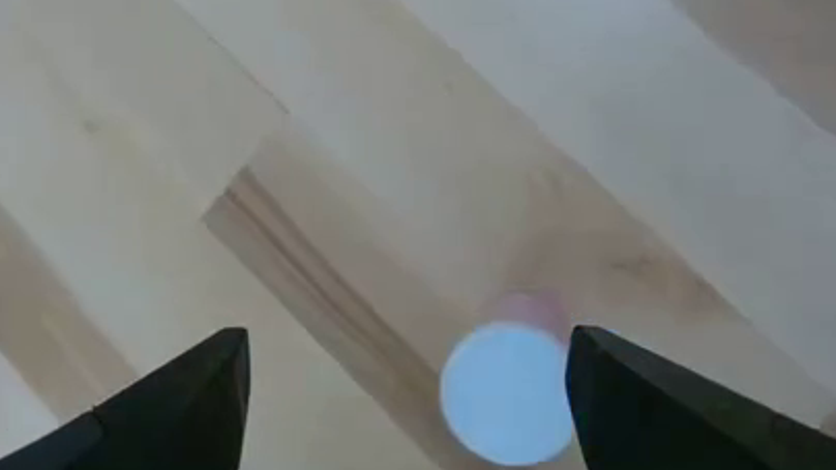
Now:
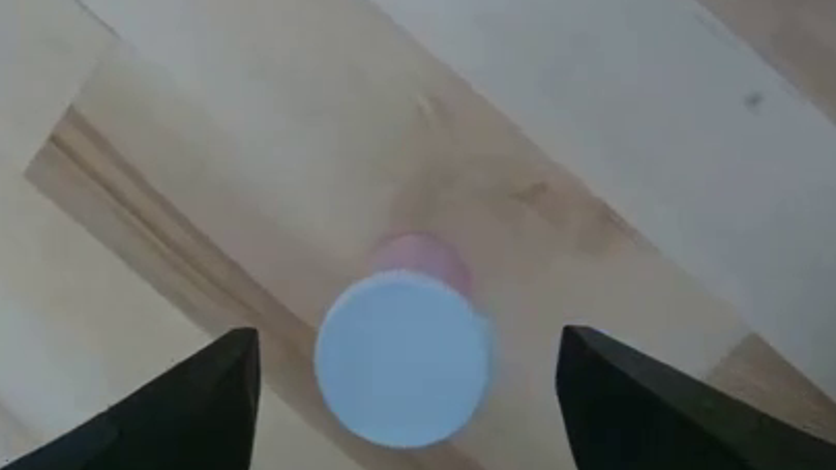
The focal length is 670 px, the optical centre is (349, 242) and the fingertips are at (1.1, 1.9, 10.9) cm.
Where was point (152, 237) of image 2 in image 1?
[303, 281]
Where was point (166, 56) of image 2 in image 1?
[327, 131]
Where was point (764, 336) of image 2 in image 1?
out of view
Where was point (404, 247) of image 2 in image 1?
[516, 303]
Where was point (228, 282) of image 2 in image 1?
[363, 323]
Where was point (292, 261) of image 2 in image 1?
[419, 309]
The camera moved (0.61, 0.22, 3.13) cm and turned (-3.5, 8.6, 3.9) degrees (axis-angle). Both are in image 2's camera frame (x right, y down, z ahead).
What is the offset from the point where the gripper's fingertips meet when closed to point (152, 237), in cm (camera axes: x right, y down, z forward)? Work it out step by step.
Same point in image 1: (303, 281)
Lens distortion: small
Corrected for the turn = (303, 281) rotated by (3.5, -8.6, -3.9) degrees = (202, 247)
Disparity in x = 202 - 152 = 50 px
Pixels from centre = 202 - 349 = -147 px
Depth = (focal length × move right - pixels from centre × move ahead) / disparity = (670 × 0.61 - (-147) × 3.13) / 50 = (408.7 - (-460.11)) / 50 = 868.81 / 50 = 17.4 cm
Right of the camera = (x - centre x) × depth / focal length = (152 - 349) × 17.4 / 670 = -5.1 cm
Down from the camera = (y - centre y) × depth / focal length = (237 - 242) × 17.4 / 670 = -0.1 cm
Offset = (right, down, depth) - fingertips = (-5.1, -0.1, 17.4) - (1.1, 1.9, 10.9) = (-6.2, -2.0, 6.5) cm
Between the fingers? no
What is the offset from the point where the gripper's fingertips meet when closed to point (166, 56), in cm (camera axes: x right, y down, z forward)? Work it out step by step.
Same point in image 1: (327, 131)
Lens distortion: small
Corrected for the turn = (327, 131) rotated by (3.5, -8.6, -3.9) degrees = (215, 91)
Disparity in x = 215 - 166 = 49 px
Pixels from centre = 215 - 349 = -134 px
Depth = (focal length × move right - pixels from centre × move ahead) / disparity = (670 × 0.61 - (-134) × 3.13) / 49 = (408.7 - (-419.42)) / 49 = 828.12 / 49 = 16.9 cm
Right of the camera = (x - centre x) × depth / focal length = (166 - 349) × 16.9 / 670 = -4.6 cm
Down from the camera = (y - centre y) × depth / focal length = (56 - 242) × 16.9 / 670 = -4.7 cm
Offset = (right, down, depth) - fingertips = (-4.6, -4.7, 16.9) - (1.1, 1.9, 10.9) = (-5.7, -6.6, 6.0) cm
Between the fingers? no
